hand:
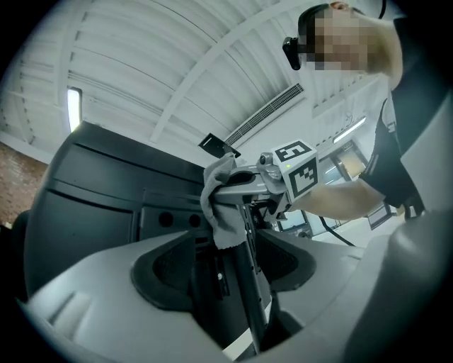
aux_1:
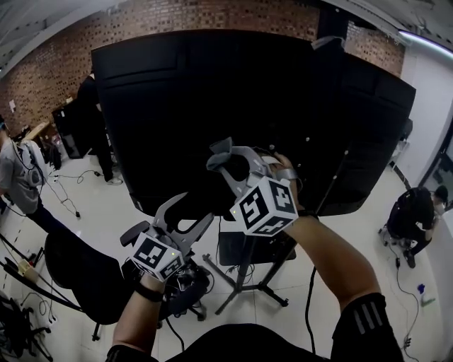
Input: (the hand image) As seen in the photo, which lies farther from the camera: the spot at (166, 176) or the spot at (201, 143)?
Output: The spot at (201, 143).
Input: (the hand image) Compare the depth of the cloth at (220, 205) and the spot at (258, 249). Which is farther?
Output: The cloth at (220, 205).
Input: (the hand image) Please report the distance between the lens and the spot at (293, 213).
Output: 3154 mm.
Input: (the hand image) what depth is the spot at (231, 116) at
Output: 1529 mm.
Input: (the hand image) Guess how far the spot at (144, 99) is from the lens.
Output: 980 mm.
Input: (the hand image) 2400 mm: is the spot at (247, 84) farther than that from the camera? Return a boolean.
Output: False
